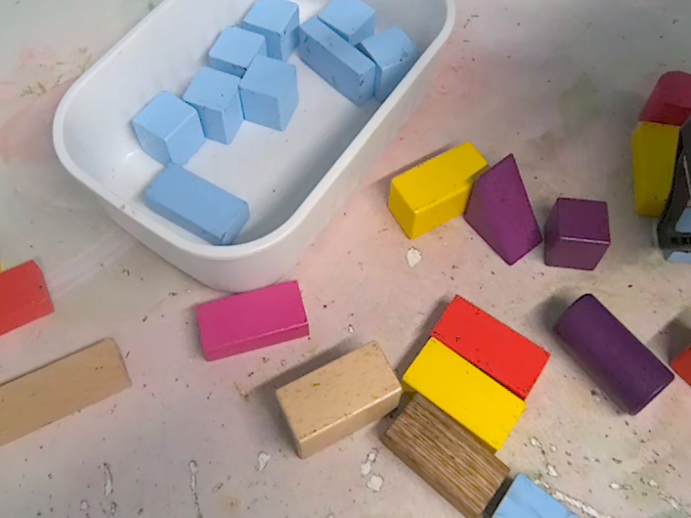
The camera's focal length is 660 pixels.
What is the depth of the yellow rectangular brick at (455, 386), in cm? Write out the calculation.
True size ~ 5.9 cm
Endpoints: (416, 358), (512, 428)
Size in the image = sqrt((512 - 416)**2 + (428 - 358)**2) = 119 px
Distance = focal length * true size / size in the image = 660 * 5.9 / 119 = 32.7 cm
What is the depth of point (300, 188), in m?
0.420
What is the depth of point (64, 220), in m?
0.415
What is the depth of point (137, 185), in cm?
42.1
